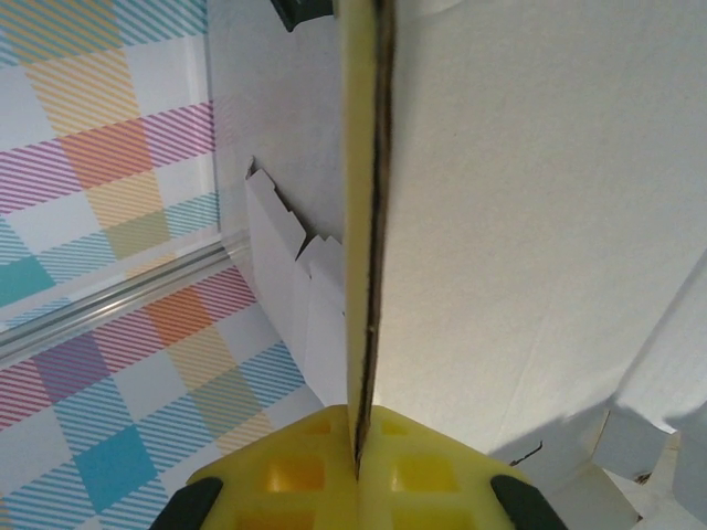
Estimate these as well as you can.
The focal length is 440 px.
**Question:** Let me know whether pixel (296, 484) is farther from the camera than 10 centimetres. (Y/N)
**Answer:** N

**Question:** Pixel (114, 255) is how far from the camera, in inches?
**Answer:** Roughly 26.1 inches.

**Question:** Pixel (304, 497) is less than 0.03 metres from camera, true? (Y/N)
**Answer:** N

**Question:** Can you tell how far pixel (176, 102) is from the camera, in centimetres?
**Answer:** Pixel (176, 102) sits about 50.2 centimetres away.

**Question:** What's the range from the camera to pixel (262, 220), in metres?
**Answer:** The camera is 0.477 metres from pixel (262, 220).

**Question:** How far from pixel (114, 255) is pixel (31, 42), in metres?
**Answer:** Looks like 0.351 metres.

